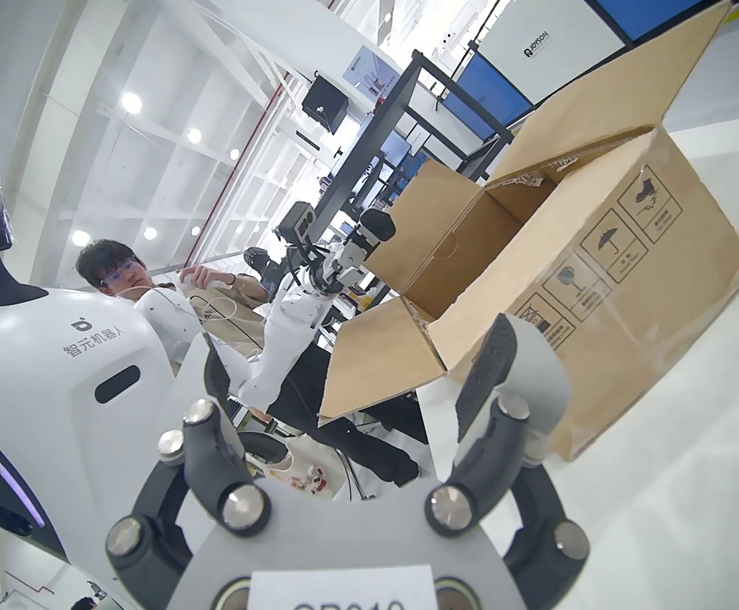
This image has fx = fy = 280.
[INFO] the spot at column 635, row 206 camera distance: 7.2 inches.
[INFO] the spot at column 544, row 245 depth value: 8.8 inches.
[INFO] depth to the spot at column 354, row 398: 10.4 inches.
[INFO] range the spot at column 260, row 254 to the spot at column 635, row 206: 81.4 inches.
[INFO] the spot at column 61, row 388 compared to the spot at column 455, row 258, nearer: The spot at column 61, row 388.
